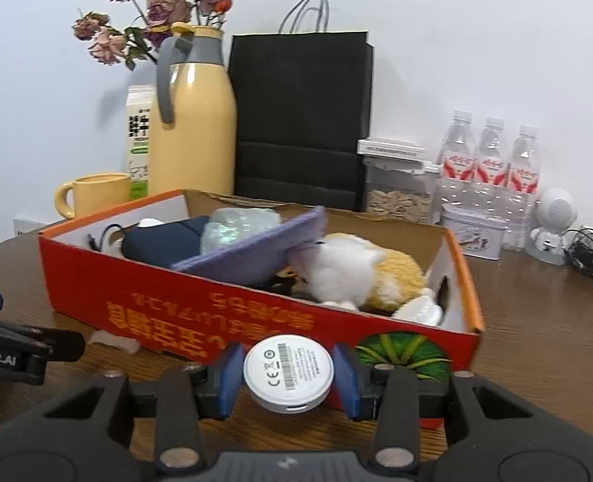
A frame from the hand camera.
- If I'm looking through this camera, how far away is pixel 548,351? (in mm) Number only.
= 273
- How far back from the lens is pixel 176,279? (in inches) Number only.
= 8.1
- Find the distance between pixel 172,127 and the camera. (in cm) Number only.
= 48.8
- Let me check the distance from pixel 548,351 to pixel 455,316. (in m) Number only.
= 0.154
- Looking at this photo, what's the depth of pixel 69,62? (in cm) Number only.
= 83.1
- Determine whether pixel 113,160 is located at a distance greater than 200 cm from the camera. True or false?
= False
